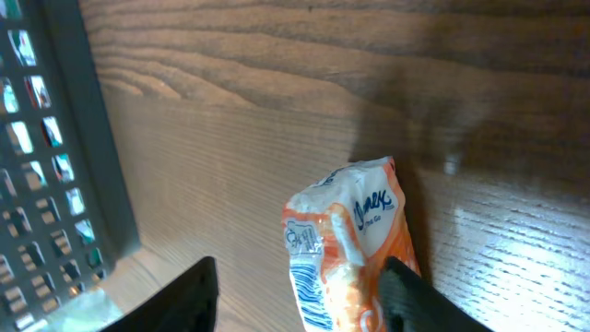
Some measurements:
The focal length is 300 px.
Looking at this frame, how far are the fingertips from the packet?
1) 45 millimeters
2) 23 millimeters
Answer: 2) 23 millimeters
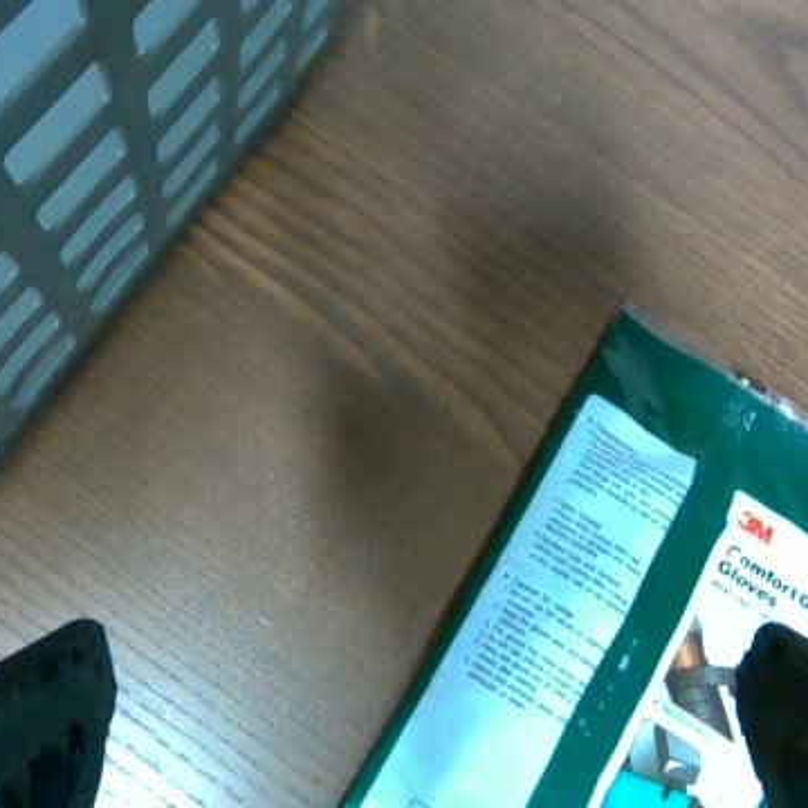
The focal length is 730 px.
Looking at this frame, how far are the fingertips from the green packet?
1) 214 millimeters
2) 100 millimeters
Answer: 1) 214 millimeters
